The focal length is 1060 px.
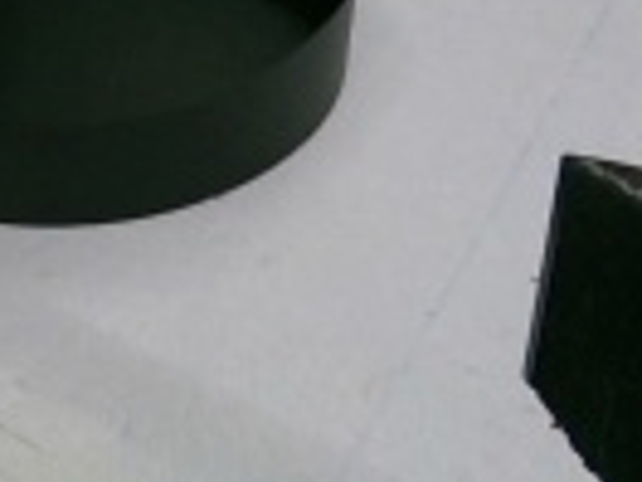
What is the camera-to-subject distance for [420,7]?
0.330 m

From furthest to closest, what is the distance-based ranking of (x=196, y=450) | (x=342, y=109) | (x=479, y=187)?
(x=342, y=109)
(x=479, y=187)
(x=196, y=450)

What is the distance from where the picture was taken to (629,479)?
0.337 ft

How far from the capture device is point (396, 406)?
214 mm

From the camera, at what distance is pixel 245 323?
8.92 inches

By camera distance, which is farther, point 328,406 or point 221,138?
point 221,138

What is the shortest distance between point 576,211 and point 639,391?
19 mm

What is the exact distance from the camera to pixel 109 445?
19.9cm

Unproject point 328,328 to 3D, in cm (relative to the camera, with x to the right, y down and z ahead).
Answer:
(0.1, 1.9, 22.8)

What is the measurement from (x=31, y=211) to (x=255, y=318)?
60 mm

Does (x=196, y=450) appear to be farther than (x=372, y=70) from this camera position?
No

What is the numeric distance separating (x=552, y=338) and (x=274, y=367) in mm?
105

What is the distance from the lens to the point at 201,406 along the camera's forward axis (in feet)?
0.685

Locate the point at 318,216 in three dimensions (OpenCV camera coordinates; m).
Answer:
(-0.002, -0.006, 0.255)

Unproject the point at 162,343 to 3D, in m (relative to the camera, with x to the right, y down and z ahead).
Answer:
(-0.033, 0.021, 0.220)

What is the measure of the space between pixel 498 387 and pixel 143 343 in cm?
7.1

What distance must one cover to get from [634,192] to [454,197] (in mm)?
160

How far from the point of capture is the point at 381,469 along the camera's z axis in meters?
0.201

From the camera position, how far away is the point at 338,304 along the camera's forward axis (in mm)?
233

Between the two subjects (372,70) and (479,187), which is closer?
(479,187)

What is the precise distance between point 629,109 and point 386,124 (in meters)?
0.061

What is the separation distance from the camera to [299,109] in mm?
264

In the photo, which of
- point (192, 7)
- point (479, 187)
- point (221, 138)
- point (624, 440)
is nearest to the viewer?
point (624, 440)
